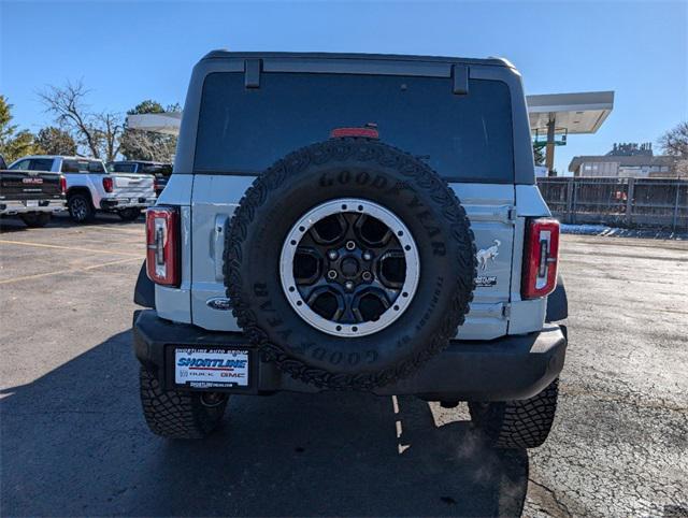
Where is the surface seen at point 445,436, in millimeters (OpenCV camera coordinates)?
(631, 1106, 3064)

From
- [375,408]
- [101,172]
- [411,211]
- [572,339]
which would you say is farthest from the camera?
[101,172]

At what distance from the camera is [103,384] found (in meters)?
3.74

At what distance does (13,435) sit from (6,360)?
1466mm

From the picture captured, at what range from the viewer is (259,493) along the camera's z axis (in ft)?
8.03

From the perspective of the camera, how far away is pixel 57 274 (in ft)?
25.1

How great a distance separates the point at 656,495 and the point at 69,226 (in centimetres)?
1559

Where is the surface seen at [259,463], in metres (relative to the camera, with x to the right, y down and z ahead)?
(-0.46, 1.13, 2.72)

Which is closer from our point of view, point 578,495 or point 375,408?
point 578,495

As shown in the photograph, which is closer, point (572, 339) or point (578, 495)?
point (578, 495)

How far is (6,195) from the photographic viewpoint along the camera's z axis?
38.2 ft

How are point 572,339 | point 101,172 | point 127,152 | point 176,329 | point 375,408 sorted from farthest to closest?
1. point 127,152
2. point 101,172
3. point 572,339
4. point 375,408
5. point 176,329

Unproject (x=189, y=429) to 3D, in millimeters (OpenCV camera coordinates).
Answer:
(-862, 952, 2754)

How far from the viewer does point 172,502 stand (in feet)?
7.77

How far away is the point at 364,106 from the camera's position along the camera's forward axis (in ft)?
8.30

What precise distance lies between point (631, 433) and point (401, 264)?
7.31ft

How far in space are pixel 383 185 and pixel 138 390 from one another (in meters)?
2.70

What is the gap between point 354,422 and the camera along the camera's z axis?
3221 millimetres

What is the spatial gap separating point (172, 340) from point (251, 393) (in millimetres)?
441

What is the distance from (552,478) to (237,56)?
109 inches

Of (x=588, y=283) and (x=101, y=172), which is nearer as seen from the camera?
(x=588, y=283)

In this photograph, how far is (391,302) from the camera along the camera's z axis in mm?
2043

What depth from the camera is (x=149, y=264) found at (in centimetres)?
243
